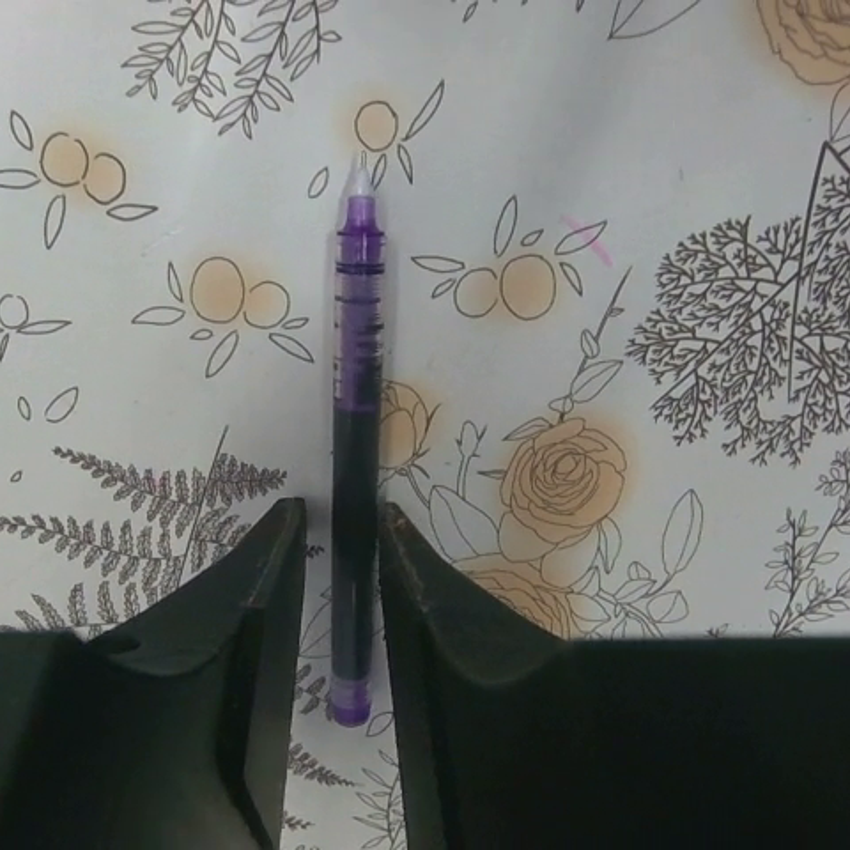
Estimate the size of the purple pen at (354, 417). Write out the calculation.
True size ≈ 12.4 cm
Edges: (346, 725), (362, 165)
Size in the image = √((362 - 346)² + (725 - 165)²) = 560 px
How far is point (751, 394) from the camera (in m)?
0.143
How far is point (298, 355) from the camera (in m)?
0.141
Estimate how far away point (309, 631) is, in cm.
16.2
